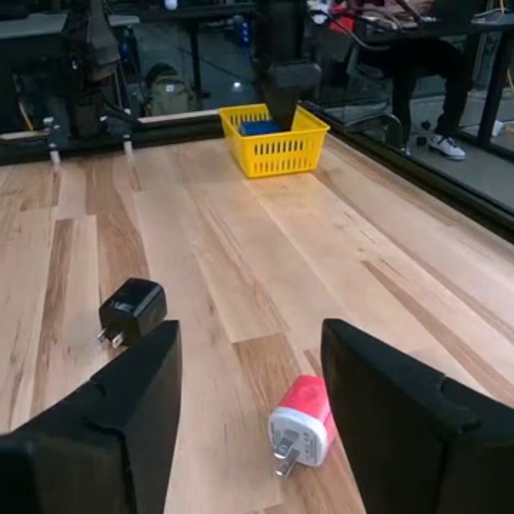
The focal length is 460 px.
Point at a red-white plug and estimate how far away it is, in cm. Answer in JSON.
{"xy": [300, 421], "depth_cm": 22.0}
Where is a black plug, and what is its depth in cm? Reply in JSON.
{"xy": [132, 311], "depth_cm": 30.9}
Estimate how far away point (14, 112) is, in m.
1.165
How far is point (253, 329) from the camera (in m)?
0.337
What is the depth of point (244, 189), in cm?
57.6
